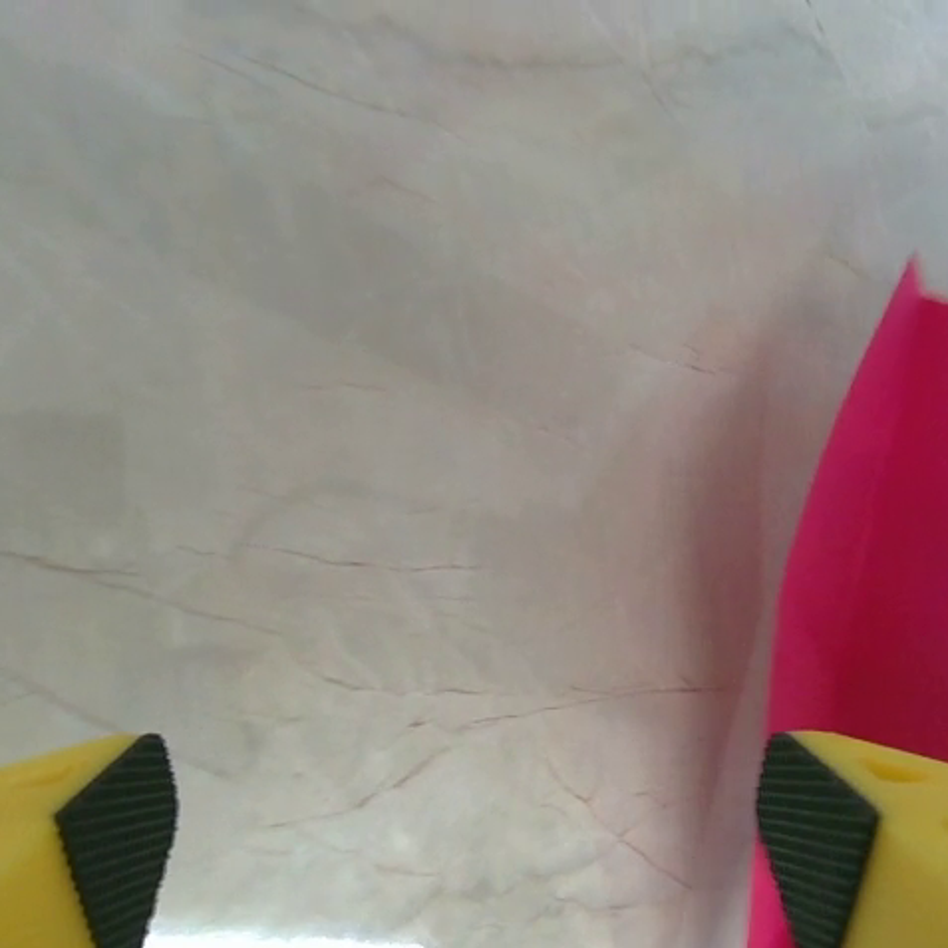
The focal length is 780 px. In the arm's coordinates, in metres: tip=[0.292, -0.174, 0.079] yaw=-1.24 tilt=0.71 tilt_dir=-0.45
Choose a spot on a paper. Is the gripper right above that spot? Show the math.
Paper: pixel (939, 634)
Going straight down, the gripper lands at: (290, 676)
Error right in the picture: about 0.158 m
Error up in the picture: about -0.002 m
Picture right, in the arm's axes = (cos(yaw), sin(yaw)) = (cos(-1.24), sin(-1.24)) = (0.325, -0.946)
Picture up, in the arm's axes = (-sin(yaw), cos(yaw)) = (0.946, 0.325)
Move = error right * picture right + error up * picture up = 0.158 * (0.325, -0.946) + (-0.002) * (0.946, 0.325) = (0.049, -0.150) m
New position = tip + move = (0.292, -0.174) + (0.049, -0.150) = (0.341, -0.324) m
Length of the move = sqrt(0.049^2 + (-0.150)^2) = 0.158 m
Lined up (within 0.02 m)? 0.158 >= 0.02, so no
